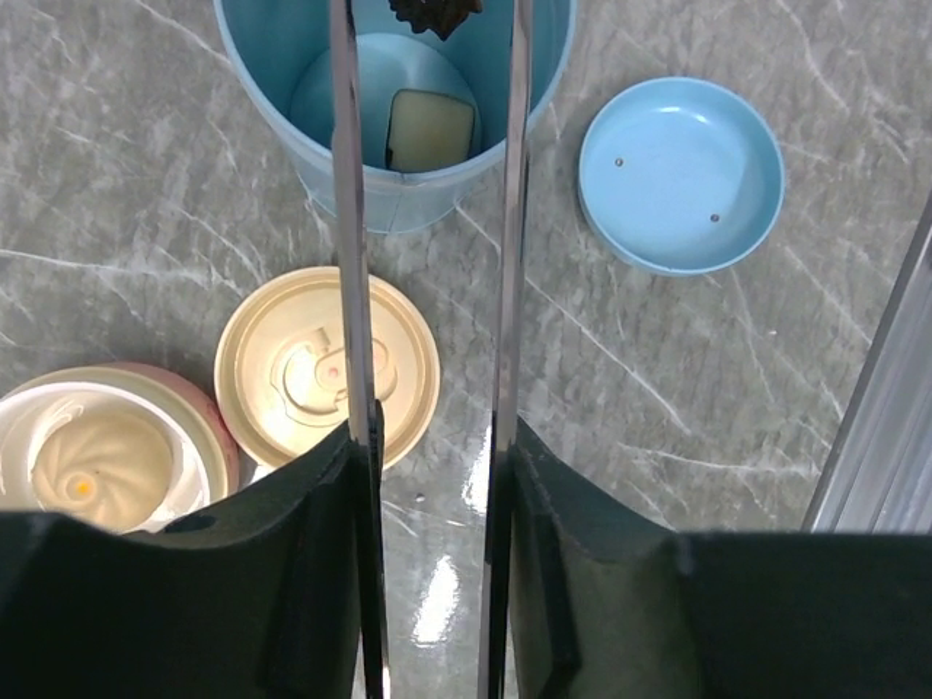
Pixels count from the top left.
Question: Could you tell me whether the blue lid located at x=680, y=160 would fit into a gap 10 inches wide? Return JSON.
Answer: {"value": true}

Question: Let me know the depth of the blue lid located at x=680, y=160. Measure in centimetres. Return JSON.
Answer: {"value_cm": 32.9}

